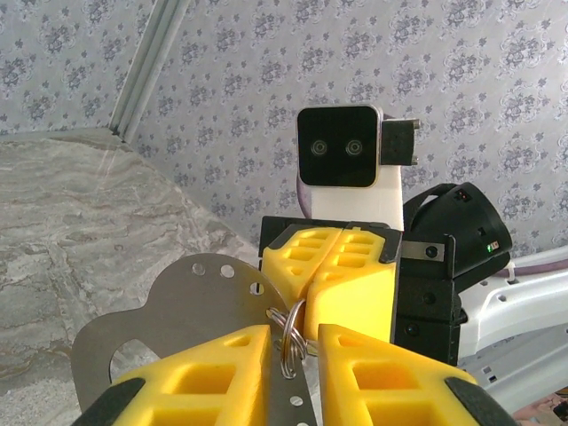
(1) how much further does the gripper need to advance to be level with the metal plate at [196, 305]
In metres, please.
Solution: Roughly 0.007 m
(2) vertical gripper-frame offset to the metal plate at [196, 305]? In metres, please.
Solution: Up 0.007 m
(3) Is the metal plate at [196, 305] on the gripper's right or left side?
Solution: Left
